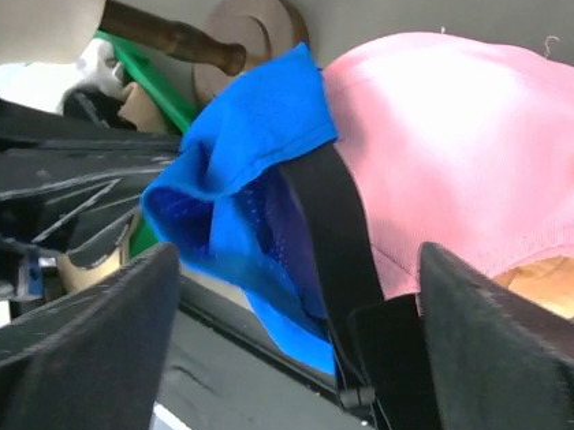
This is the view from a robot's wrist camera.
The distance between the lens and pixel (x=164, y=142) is 8.9 inches.
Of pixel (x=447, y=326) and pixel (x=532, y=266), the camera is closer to pixel (x=447, y=326).
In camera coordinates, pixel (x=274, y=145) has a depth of 7.4 inches.
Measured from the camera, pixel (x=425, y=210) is 7.9 inches away.
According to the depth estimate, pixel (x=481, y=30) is 16.1 inches from the camera.
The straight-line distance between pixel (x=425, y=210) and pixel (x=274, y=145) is 2.4 inches.
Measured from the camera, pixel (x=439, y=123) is 8.1 inches away.
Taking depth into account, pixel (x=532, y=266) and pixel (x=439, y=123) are 8.5 inches apart.
